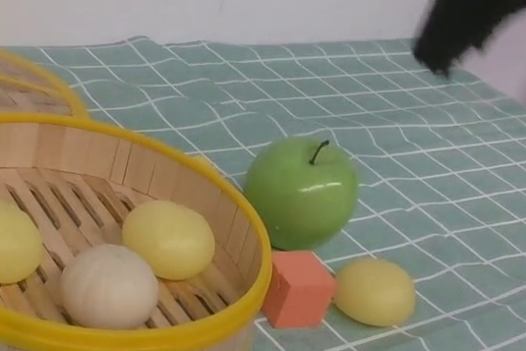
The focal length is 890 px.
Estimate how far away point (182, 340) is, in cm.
42.4
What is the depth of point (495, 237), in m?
0.75
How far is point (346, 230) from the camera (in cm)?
69.5
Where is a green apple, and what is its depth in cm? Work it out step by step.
Position in the image: (300, 189)
Edge pixels: (278, 141), (331, 237)
Size in the image = sqrt((331 - 278)^2 + (237 - 141)^2) = 110 px
True size: about 7.8 cm
Distance from the camera = focal length * true size / size in the image = 890 * 7.8 / 110 = 63.1 cm
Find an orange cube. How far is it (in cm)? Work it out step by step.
Position in the image: (304, 285)
Edge pixels: (293, 328), (308, 250)
Size in the image = sqrt((308 - 293)^2 + (328 - 250)^2) = 79 px
True size: about 5.0 cm
Distance from the camera = focal length * true size / size in the image = 890 * 5.0 / 79 = 56.3 cm
